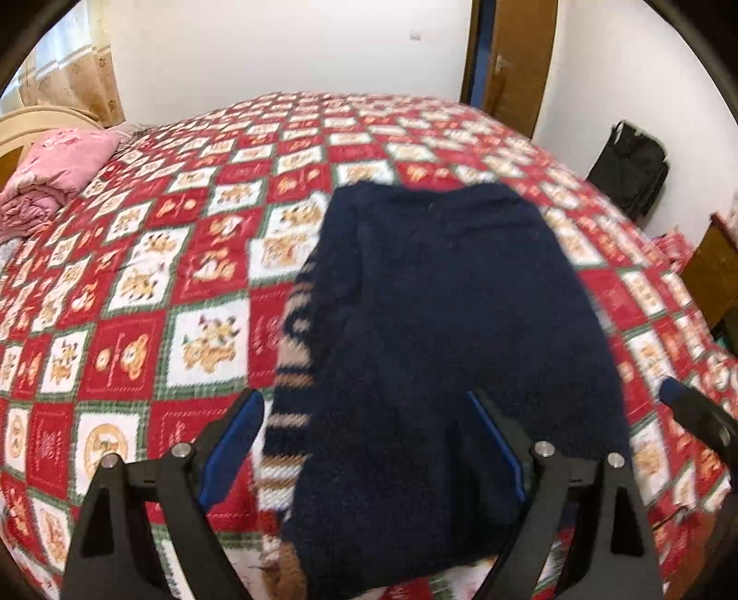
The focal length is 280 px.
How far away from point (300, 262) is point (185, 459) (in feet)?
0.70

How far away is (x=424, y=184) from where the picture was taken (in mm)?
353

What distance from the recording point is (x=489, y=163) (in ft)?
1.47

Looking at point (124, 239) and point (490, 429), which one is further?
point (124, 239)

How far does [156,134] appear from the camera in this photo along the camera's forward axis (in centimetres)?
72.9

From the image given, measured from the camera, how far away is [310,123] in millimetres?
584

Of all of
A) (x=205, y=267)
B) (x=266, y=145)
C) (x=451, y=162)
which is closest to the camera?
(x=205, y=267)

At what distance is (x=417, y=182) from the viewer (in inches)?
13.91

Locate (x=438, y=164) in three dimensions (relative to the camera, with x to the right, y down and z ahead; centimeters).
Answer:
(12.7, -24.8, 40.3)

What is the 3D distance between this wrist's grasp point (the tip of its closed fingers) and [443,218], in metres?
0.15

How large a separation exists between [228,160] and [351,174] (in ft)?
0.88

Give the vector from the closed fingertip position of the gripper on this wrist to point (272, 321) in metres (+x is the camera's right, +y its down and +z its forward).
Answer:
(-0.070, -0.030, 0.086)

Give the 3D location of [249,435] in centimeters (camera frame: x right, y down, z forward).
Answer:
(-4.1, 4.4, 9.2)

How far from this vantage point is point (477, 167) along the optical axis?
1.379 ft

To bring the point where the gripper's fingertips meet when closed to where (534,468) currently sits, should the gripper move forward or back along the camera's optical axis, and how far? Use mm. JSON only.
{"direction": "back", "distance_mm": 68}

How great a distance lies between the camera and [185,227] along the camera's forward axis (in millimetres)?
305

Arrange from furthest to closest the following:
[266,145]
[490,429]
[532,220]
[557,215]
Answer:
[266,145], [557,215], [532,220], [490,429]

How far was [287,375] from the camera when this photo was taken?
5.28 inches

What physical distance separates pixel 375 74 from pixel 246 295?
2100 mm

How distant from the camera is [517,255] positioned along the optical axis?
0.589 ft

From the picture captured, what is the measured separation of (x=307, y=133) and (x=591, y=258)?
0.58 m

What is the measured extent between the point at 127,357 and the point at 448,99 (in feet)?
8.18

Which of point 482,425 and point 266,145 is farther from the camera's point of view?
point 266,145

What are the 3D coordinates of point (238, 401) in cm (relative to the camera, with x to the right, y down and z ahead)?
(-4.7, 3.3, 9.8)

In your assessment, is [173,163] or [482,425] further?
[173,163]

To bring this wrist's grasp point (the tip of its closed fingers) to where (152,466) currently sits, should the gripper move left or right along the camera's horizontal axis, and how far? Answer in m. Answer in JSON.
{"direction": "left", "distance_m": 0.062}

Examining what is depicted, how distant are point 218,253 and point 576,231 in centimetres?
49.5
